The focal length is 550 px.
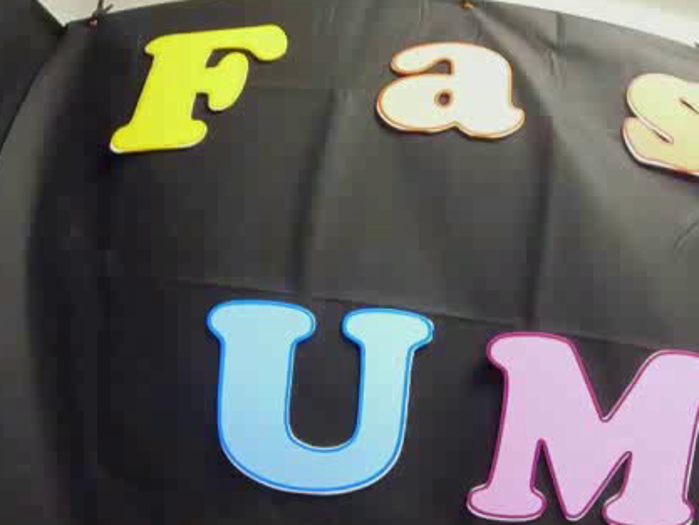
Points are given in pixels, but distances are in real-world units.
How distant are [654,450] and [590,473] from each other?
112 millimetres

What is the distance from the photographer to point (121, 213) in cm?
86.3

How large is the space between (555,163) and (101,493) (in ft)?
3.195

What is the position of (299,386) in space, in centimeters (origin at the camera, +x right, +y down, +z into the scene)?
(-7.4, 20.1, 75.2)

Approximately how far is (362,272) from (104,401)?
0.490 m

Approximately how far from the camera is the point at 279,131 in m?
0.868

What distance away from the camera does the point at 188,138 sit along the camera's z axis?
881 mm

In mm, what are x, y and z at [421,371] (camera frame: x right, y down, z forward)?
(103, 175, 745)

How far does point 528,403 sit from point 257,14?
966 millimetres

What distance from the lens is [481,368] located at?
2.412ft

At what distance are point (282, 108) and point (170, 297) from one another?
0.399 meters

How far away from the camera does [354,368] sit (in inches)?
29.57

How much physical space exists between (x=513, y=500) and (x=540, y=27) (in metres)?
0.927

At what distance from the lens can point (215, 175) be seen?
0.856 meters

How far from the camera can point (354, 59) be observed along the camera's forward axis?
0.915m

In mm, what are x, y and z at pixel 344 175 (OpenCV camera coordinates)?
(-9, -157, 832)

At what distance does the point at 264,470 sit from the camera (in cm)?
72.6

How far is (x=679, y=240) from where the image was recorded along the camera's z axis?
0.732 meters
